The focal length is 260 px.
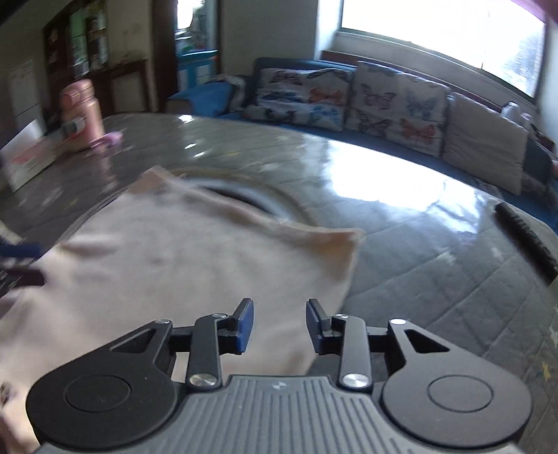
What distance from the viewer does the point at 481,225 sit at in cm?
29.1

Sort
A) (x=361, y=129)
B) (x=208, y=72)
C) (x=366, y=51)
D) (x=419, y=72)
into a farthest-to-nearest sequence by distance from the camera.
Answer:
(x=208, y=72) > (x=366, y=51) > (x=419, y=72) > (x=361, y=129)

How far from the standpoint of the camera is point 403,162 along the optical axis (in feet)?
1.320

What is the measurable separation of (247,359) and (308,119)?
4.869 ft

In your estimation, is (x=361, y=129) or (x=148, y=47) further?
(x=148, y=47)

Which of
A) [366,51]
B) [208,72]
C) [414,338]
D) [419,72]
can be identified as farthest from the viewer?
[208,72]

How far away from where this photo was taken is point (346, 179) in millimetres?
342

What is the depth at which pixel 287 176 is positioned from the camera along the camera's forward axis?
337 millimetres

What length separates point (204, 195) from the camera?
0.959 feet

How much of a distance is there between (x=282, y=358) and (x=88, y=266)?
0.206 m

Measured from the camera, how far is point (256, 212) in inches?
10.78

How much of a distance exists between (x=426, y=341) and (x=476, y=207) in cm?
37.7

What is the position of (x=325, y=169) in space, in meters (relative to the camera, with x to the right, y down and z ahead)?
(0.066, -0.104, 0.359)

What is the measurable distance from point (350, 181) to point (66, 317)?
0.367 m

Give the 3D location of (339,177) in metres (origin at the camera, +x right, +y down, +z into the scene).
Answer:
(0.083, -0.089, 0.344)

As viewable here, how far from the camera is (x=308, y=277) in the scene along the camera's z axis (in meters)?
0.214

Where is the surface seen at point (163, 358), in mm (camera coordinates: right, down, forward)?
(-36, 36, 69)

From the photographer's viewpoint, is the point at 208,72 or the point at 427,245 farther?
the point at 208,72

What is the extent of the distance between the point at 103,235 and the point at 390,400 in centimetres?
29.4

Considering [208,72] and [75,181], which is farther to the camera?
[208,72]

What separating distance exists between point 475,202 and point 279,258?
1.146 feet

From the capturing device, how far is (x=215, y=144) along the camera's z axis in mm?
407

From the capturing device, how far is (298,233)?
25.1 centimetres
